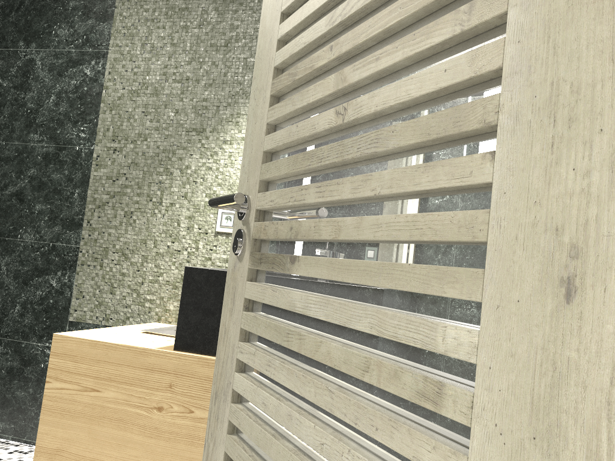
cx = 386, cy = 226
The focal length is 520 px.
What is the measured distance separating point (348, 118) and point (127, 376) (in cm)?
165

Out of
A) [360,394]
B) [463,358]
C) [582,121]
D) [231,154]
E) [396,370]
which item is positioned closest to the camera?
[582,121]

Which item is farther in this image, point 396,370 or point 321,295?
point 321,295

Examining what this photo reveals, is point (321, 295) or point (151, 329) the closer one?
point (321, 295)

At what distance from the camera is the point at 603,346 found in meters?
0.44

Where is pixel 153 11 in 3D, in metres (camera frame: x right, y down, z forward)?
(-1.30, -1.20, 2.93)

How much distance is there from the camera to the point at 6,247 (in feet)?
9.72

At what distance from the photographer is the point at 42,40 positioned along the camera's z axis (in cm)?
307

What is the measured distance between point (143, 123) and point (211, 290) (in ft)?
4.44

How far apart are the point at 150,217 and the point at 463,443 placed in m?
2.60

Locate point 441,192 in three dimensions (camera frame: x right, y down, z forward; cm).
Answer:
(7, -4, 68)

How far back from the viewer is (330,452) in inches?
30.4

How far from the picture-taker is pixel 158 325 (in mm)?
2610

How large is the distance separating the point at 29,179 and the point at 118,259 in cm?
76

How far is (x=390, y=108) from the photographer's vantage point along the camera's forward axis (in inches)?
30.6

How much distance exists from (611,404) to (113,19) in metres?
3.36

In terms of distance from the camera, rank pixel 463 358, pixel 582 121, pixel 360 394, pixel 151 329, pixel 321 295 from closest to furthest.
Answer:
pixel 582 121, pixel 463 358, pixel 360 394, pixel 321 295, pixel 151 329

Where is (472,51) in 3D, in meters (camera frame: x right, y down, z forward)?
(0.10, -0.21, 0.63)

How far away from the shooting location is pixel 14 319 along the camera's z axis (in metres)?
2.90

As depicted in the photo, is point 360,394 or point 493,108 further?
point 360,394

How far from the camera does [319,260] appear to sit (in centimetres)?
89

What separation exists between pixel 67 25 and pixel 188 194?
132cm

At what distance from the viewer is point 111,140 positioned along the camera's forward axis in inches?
114
